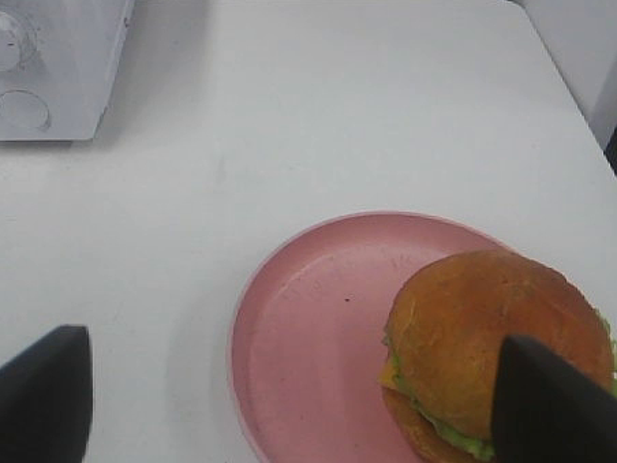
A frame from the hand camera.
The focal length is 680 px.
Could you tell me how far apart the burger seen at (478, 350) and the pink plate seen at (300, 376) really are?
12.6cm
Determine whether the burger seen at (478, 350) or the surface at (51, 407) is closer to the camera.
The surface at (51, 407)
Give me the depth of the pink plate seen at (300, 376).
39.5cm
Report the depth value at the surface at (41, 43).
45.3cm
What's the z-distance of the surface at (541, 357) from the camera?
10.9cm
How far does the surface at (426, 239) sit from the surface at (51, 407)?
38.3cm
